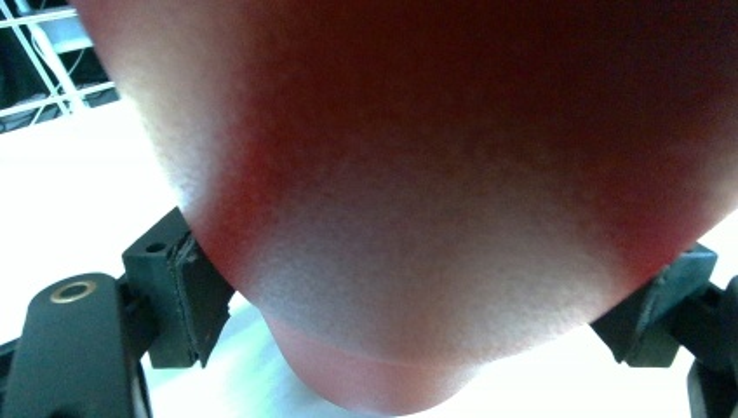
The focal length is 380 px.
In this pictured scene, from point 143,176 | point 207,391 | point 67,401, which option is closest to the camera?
point 67,401

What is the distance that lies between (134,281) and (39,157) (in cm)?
26.1

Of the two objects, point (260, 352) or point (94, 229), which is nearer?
point (260, 352)

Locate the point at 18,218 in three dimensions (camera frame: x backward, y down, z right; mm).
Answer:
(-210, 5, -197)

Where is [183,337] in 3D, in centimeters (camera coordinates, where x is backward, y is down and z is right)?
(-7.5, 2.5, -3.7)

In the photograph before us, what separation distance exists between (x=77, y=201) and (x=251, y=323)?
0.148 metres

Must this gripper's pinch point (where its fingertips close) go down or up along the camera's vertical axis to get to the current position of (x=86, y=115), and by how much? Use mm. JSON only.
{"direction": "up", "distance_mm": 69}

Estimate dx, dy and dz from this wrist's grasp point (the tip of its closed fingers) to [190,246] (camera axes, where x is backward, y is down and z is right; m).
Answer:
(0.034, 0.012, -0.040)

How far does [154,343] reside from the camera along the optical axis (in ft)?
0.249

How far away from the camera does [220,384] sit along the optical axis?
5.57 inches

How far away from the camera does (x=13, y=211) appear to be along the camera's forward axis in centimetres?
21.5

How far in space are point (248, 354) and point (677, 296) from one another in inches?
5.48

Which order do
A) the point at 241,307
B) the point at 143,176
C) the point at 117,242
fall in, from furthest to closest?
the point at 143,176
the point at 117,242
the point at 241,307

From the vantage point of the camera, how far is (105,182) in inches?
9.24

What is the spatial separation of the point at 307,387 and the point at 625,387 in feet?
0.406

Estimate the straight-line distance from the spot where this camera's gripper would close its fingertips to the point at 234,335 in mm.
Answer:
96

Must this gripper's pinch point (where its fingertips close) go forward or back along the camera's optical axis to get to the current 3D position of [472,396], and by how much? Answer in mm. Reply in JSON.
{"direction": "forward", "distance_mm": 35}

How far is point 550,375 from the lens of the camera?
0.149 metres

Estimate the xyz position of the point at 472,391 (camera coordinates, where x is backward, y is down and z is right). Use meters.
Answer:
(-0.144, 0.070, 0.040)

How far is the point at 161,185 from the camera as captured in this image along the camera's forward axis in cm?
23.4

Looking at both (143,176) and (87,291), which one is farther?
(143,176)

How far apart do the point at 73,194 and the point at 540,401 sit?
0.270 metres

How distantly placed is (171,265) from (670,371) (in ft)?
0.600

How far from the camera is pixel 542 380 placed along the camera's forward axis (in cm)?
14.8

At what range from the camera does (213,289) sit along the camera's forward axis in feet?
0.265

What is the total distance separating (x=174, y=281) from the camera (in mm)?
70

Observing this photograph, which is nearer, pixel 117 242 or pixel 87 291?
pixel 87 291
